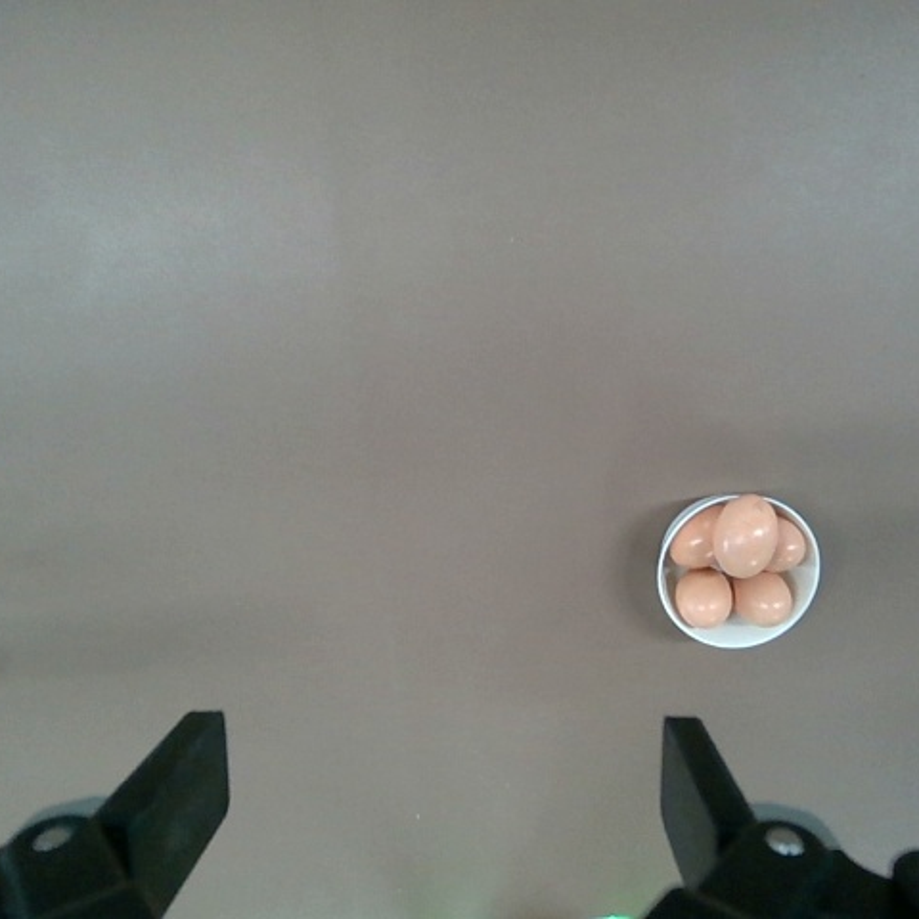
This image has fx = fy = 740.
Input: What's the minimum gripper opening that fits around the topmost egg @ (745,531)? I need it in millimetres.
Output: Approx. 43 mm
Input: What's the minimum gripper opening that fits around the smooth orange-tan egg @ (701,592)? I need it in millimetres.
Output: Approx. 42 mm
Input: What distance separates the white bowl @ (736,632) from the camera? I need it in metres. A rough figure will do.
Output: Approx. 0.57 m
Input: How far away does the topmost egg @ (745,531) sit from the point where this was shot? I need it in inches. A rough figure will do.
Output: Approx. 21 in
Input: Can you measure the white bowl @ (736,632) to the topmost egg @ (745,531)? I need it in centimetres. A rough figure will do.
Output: Approx. 10 cm
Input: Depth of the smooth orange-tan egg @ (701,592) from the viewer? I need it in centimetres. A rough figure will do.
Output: Approx. 55 cm
